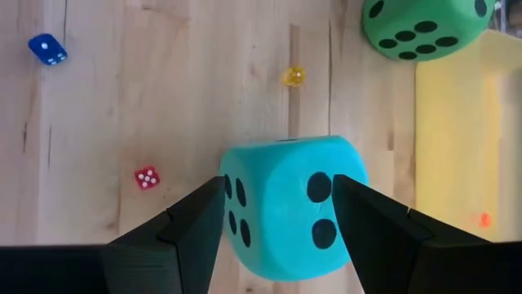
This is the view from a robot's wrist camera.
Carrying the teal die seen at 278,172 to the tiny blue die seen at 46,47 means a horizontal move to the left in the frame.
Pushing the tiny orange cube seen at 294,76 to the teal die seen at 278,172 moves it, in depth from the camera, closer
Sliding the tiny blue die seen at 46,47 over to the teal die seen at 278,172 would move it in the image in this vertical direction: down.
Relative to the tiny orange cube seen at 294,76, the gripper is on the left.
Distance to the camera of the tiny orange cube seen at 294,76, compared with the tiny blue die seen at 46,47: farther.
